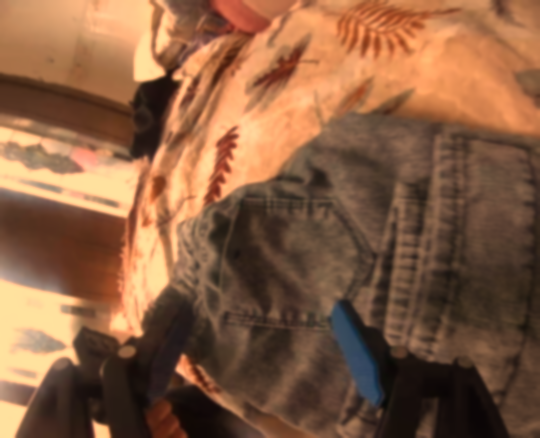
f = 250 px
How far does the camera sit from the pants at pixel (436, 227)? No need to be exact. Along the camera's viewing axis, the pants at pixel (436, 227) are 12 centimetres out.
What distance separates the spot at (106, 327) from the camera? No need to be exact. The z-distance from the camera to the spot at (106, 327) is 93 centimetres.
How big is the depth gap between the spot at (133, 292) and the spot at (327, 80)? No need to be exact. Along the depth axis, the spot at (133, 292) lies beyond the spot at (327, 80) by 29 centimetres.
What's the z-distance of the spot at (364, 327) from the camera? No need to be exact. The depth at the spot at (364, 327) is 9 centimetres.
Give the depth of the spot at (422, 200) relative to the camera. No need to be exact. The picture puts the spot at (422, 200) at a depth of 13 centimetres.
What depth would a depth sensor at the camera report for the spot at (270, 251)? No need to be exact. The distance between the lens and the spot at (270, 251) is 20 centimetres.
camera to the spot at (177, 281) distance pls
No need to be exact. From the lens, the spot at (177, 281) is about 29 centimetres away.
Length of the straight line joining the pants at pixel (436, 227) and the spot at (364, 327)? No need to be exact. The segment joining the pants at pixel (436, 227) and the spot at (364, 327) has a length of 7 centimetres.
